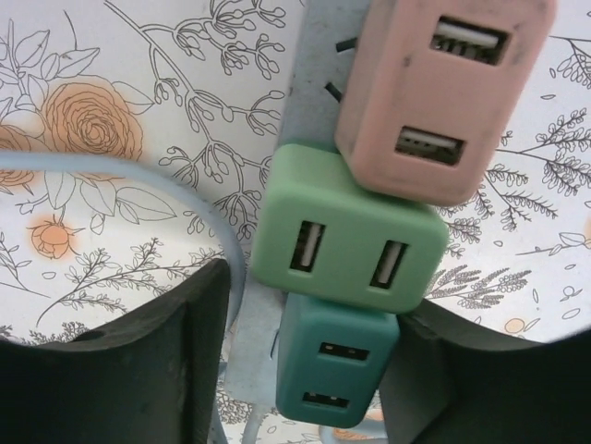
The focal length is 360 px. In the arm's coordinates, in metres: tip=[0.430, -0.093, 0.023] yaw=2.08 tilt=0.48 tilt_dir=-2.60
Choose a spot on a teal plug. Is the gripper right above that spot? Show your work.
Teal plug: at (333, 365)
Spot straight below the gripper: (294, 268)
Error right in the image ≈ 0.011 m
Error up in the image ≈ 0.004 m
Image right, in the arm's axes = (cos(yaw), sin(yaw)) = (cos(2.08), sin(2.08)) = (-0.487, 0.873)
Image up, in the arm's axes = (-sin(yaw), cos(yaw)) = (-0.873, -0.487)
Move = error right × image right + error up × image up = 0.011 × (-0.487, 0.873) + 0.004 × (-0.873, -0.487) = (-0.009, 0.008) m
Target = tip + move = (0.430, -0.093) + (-0.009, 0.008) = (0.421, -0.085) m
Length of the move = √((-0.009)² + 0.008²) = 0.012 m
Lined up (within 0.02 m)? 0.012 < 0.02, so yes
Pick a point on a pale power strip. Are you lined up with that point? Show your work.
Pale power strip: at (308, 74)
Spot straight below the gripper: (294, 268)
Error right in the image ≈ 0.005 m
Error up in the image ≈ 0.074 m
Image right, in the arm's axes = (cos(yaw), sin(yaw)) = (cos(2.08), sin(2.08)) = (-0.487, 0.873)
Image up, in the arm's axes = (-sin(yaw), cos(yaw)) = (-0.873, -0.487)
Move = error right × image right + error up × image up = 0.005 × (-0.487, 0.873) + 0.074 × (-0.873, -0.487) = (-0.067, -0.032) m
Target = tip + move = (0.430, -0.093) + (-0.067, -0.032) = (0.363, -0.125) m
Length of the move = √((-0.067)² + (-0.032)²) = 0.074 m
Lined up (within 0.02 m)? 0.074 ≥ 0.02, so no
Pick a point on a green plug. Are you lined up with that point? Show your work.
Green plug: at (345, 231)
Spot straight below the gripper: (294, 268)
Error right in the image ≈ 0.012 m
Error up in the image ≈ 0.042 m
Image right, in the arm's axes = (cos(yaw), sin(yaw)) = (cos(2.08), sin(2.08)) = (-0.487, 0.873)
Image up, in the arm's axes = (-sin(yaw), cos(yaw)) = (-0.873, -0.487)
Move = error right × image right + error up × image up = 0.012 × (-0.487, 0.873) + 0.042 × (-0.873, -0.487) = (-0.043, -0.010) m
Target = tip + move = (0.430, -0.093) + (-0.043, -0.010) = (0.387, -0.103) m
Length of the move = √((-0.043)² + (-0.010)²) = 0.044 m
Lined up (within 0.02 m)? 0.044 ≥ 0.02, so no
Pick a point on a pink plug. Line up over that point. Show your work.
Pink plug: at (435, 92)
Spot straight below the gripper: (294, 268)
Error right in the image ≈ 0.029 m
Error up in the image ≈ 0.071 m
Image right, in the arm's axes = (cos(yaw), sin(yaw)) = (cos(2.08), sin(2.08)) = (-0.487, 0.873)
Image up, in the arm's axes = (-sin(yaw), cos(yaw)) = (-0.873, -0.487)
Move = error right × image right + error up × image up = 0.029 × (-0.487, 0.873) + 0.071 × (-0.873, -0.487) = (-0.076, -0.009) m
Target = tip + move = (0.430, -0.093) + (-0.076, -0.009) = (0.354, -0.102) m
Length of the move = √((-0.076)² + (-0.009)²) = 0.077 m
Lined up to begin with (within 0.02 m)? 0.077 ≥ 0.02, so no
